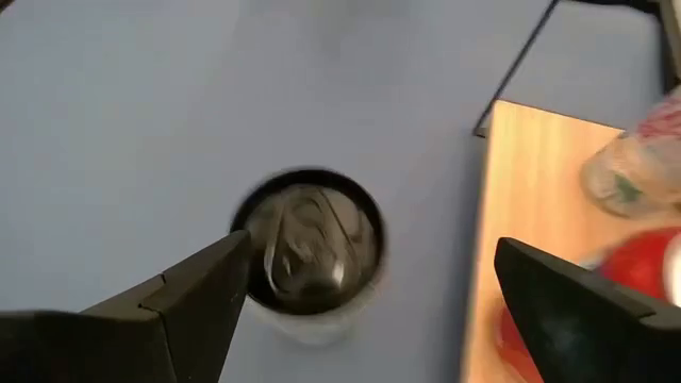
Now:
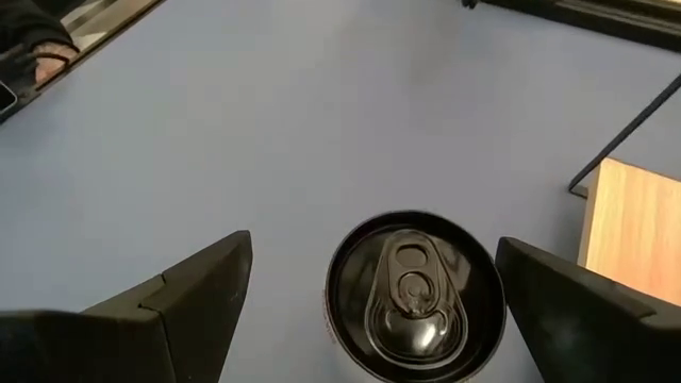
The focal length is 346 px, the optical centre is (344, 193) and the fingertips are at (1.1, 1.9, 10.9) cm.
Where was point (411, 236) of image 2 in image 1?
[304, 193]
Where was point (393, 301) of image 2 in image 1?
[293, 252]
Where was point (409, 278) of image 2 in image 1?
[304, 230]
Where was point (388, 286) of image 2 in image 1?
[287, 241]
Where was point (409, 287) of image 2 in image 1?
[305, 238]
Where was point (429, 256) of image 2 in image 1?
[321, 208]
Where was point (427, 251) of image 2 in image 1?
[319, 204]
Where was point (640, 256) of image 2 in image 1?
[529, 185]
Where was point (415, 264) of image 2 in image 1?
[310, 217]
